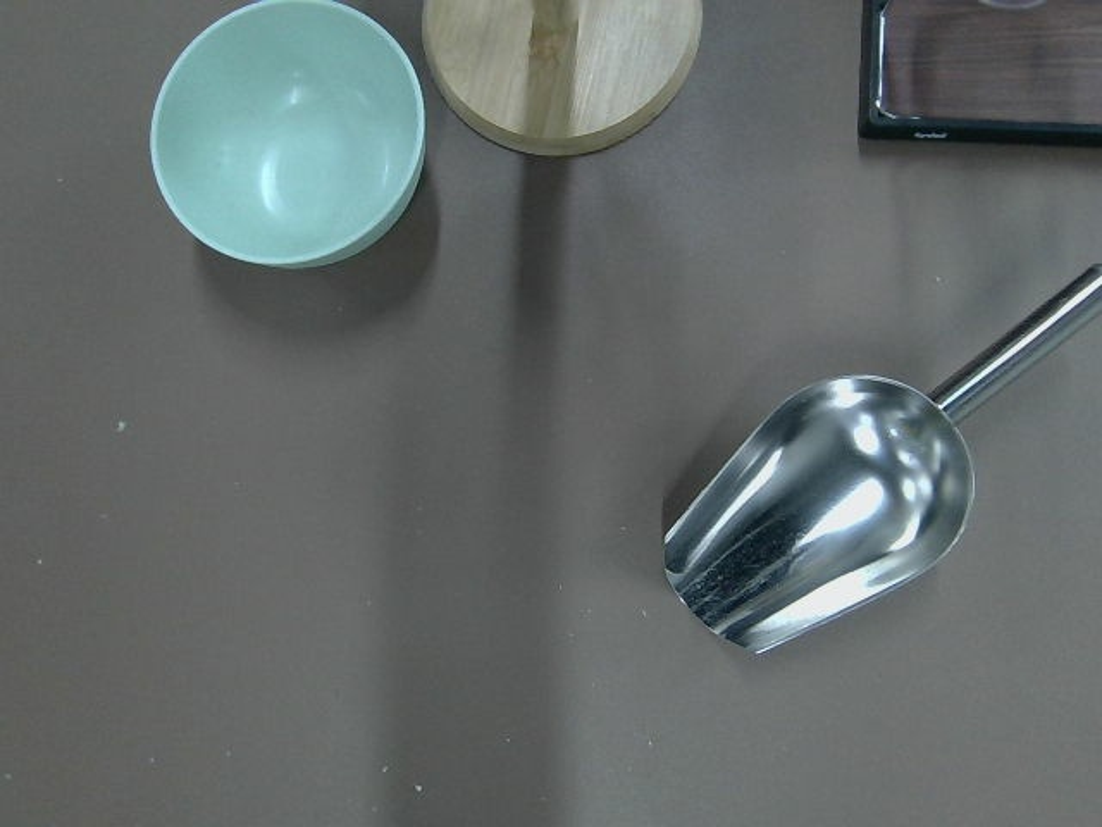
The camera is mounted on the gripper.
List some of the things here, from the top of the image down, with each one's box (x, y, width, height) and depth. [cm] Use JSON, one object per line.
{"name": "light green bowl", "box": [152, 0, 273, 267], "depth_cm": 42.9}
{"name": "black rectangular tray", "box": [859, 0, 243, 145], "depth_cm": 41.1}
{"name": "round wooden lid", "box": [424, 0, 279, 155], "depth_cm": 42.2}
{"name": "metal scoop", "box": [665, 265, 437, 388], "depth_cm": 37.8}

